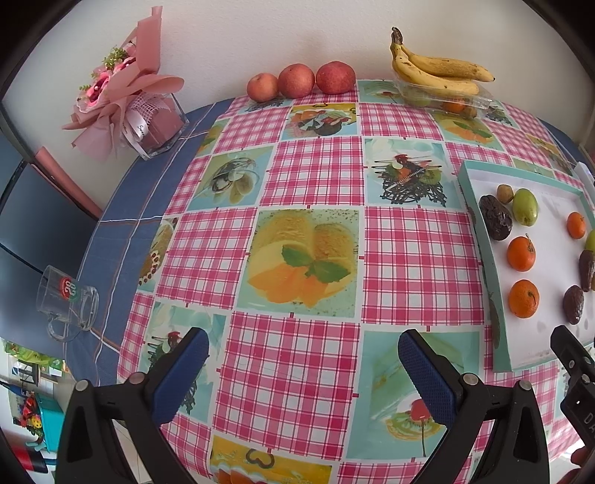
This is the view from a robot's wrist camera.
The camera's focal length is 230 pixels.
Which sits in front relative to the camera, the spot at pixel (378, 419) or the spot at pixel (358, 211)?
The spot at pixel (378, 419)
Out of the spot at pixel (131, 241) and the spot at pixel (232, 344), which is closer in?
The spot at pixel (232, 344)
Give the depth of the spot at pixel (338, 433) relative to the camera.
0.147m
